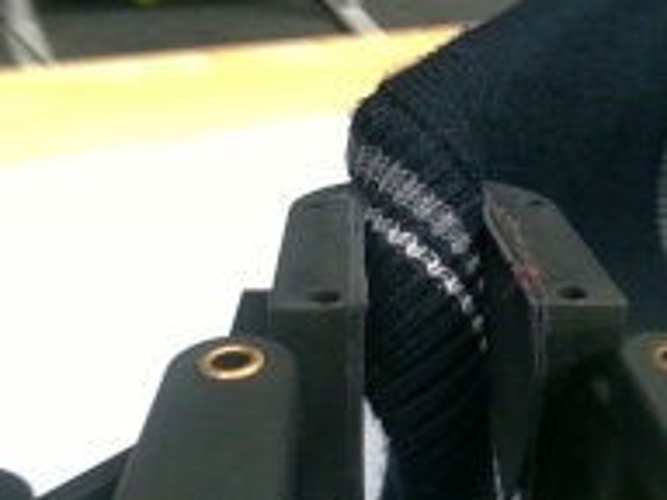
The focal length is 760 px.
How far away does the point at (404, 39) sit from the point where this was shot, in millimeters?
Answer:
Close to 485 millimeters.
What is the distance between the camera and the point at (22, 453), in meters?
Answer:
I'd say 0.22 meters.
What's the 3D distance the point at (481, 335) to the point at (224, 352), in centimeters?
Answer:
approx 4 centimeters
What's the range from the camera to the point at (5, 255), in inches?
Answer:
11 inches.
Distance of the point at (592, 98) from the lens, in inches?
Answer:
The depth is 6 inches.
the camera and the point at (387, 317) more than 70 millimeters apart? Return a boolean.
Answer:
true
